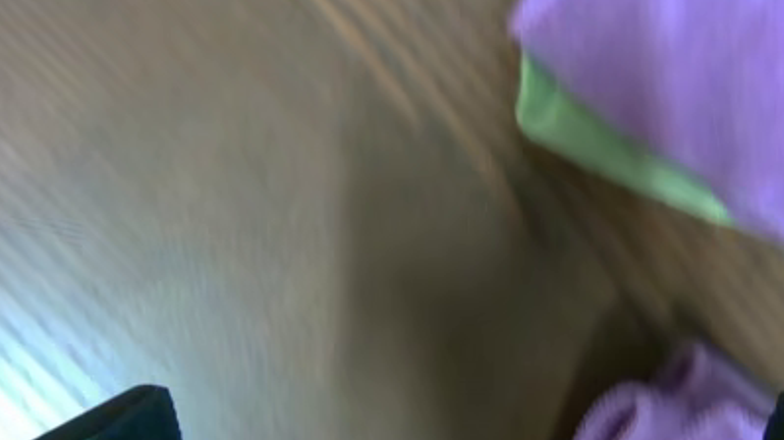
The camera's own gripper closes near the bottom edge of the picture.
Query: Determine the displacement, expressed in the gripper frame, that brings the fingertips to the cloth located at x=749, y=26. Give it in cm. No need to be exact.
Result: 11 centimetres right / 2 centimetres up / 18 centimetres forward.
